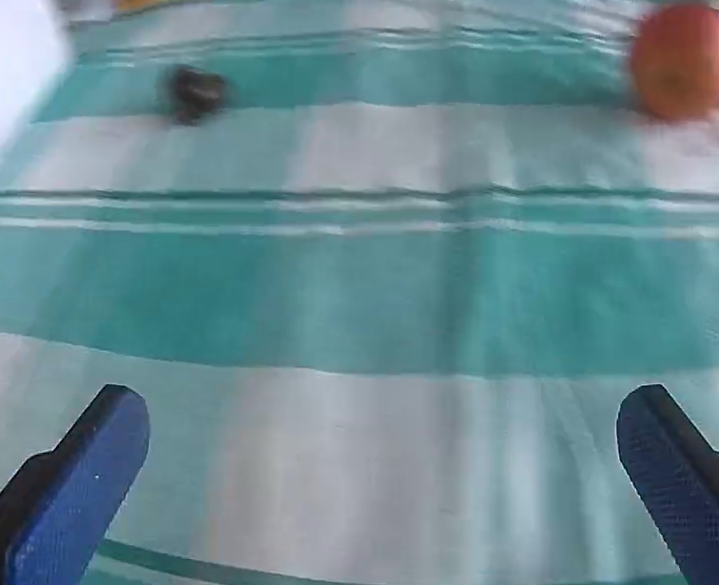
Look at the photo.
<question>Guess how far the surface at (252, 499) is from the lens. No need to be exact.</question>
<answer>17 cm.</answer>
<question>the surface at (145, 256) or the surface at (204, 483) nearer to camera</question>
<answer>The surface at (204, 483).</answer>
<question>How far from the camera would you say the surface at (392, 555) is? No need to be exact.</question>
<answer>15 cm.</answer>
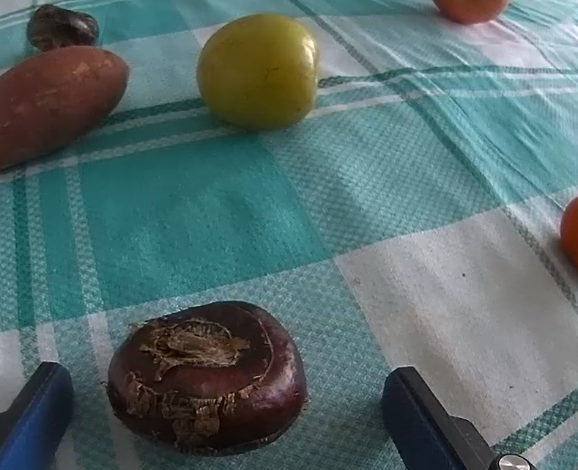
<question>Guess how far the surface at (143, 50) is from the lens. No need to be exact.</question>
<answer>22 cm.</answer>
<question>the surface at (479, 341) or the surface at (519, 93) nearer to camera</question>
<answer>The surface at (479, 341).</answer>
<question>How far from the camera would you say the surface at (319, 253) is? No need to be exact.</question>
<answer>15 cm.</answer>
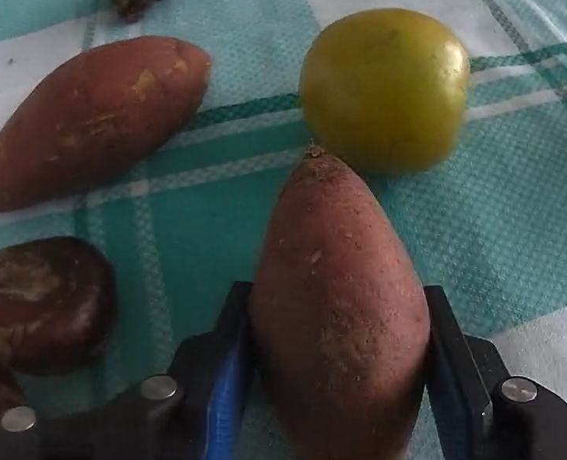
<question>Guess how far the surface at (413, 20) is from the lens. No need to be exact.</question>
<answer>12 cm.</answer>
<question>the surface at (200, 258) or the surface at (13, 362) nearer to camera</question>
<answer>The surface at (13, 362).</answer>
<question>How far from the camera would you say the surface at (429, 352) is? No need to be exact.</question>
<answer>10 cm.</answer>
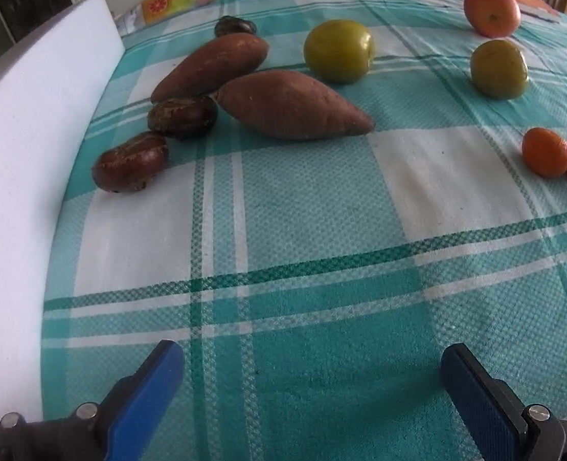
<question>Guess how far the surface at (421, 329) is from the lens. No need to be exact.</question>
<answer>11 cm.</answer>
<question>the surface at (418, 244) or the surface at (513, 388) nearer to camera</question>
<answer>The surface at (513, 388).</answer>
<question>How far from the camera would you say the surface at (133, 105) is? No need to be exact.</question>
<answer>24 cm.</answer>
